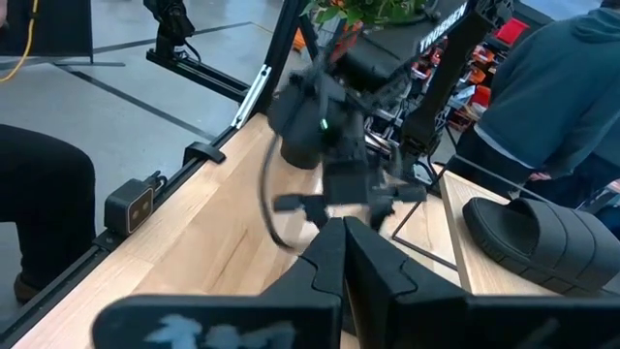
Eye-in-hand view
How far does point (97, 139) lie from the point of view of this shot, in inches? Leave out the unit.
62.3

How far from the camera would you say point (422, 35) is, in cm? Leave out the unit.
36.9

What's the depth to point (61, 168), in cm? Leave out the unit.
67.4

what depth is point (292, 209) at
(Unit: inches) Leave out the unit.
14.8

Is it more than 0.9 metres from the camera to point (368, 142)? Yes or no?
No.

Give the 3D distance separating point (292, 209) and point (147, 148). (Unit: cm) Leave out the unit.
155.7

